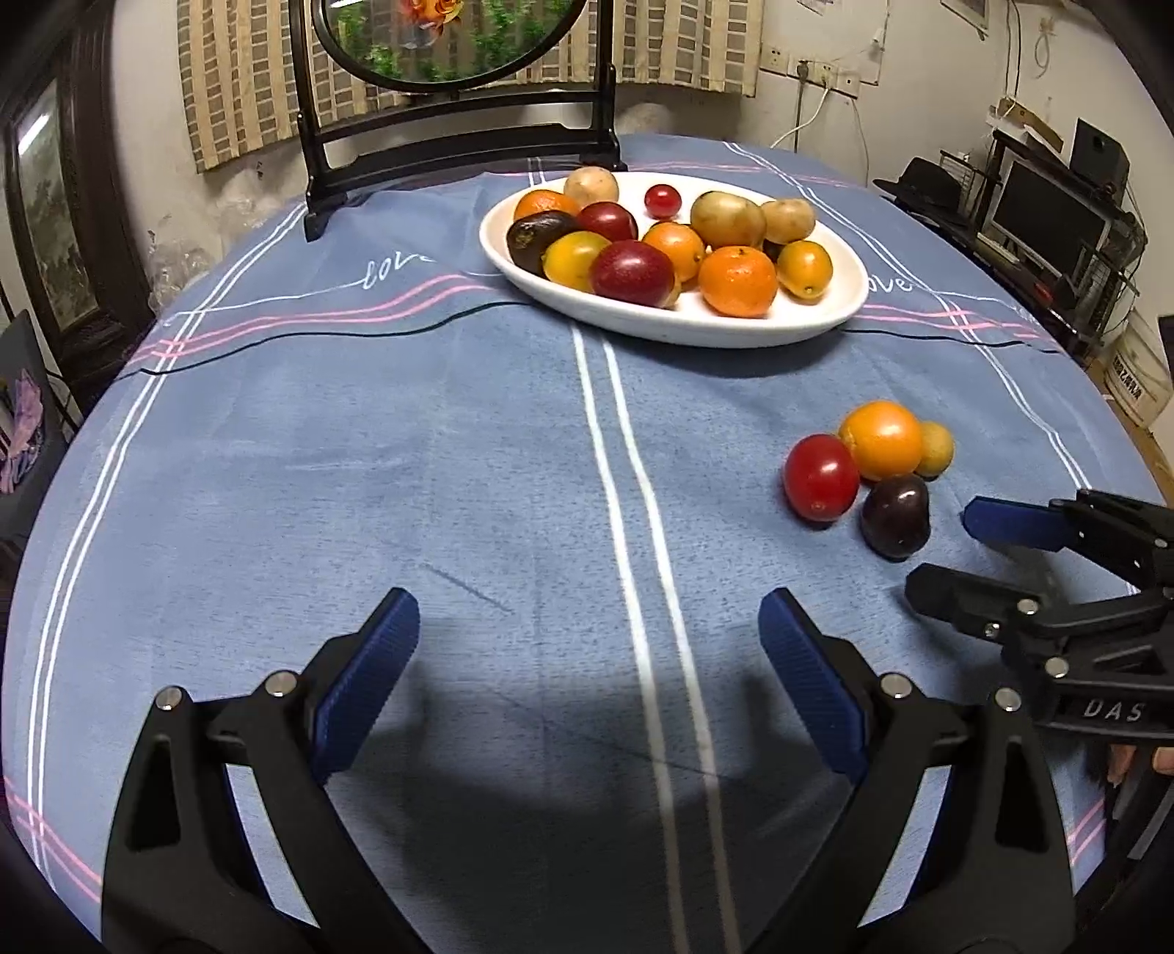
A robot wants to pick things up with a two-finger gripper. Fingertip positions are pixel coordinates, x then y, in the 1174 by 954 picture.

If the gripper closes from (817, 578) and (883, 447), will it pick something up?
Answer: No

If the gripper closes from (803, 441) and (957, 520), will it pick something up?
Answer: No

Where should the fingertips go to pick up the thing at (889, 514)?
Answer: [[759, 469], [933, 546]]

